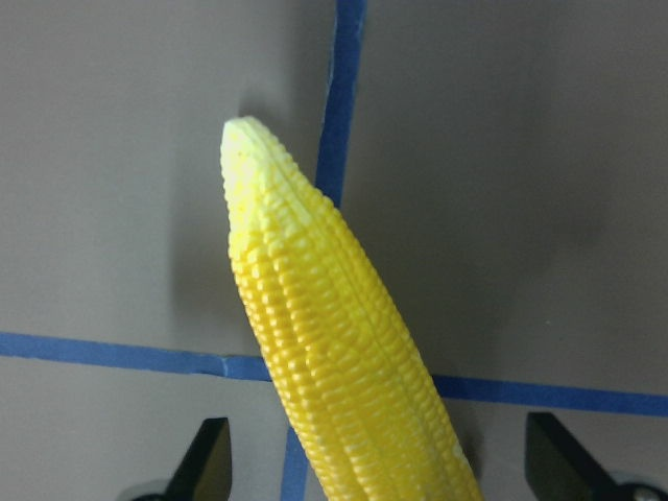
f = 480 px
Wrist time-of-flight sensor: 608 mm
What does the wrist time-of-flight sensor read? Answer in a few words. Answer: 608 mm
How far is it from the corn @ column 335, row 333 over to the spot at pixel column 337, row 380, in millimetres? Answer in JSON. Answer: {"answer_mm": 15}
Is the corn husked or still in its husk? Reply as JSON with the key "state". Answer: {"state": "husked"}
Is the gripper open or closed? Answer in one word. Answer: Open
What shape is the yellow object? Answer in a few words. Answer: Long and tapered, with a blunt tip
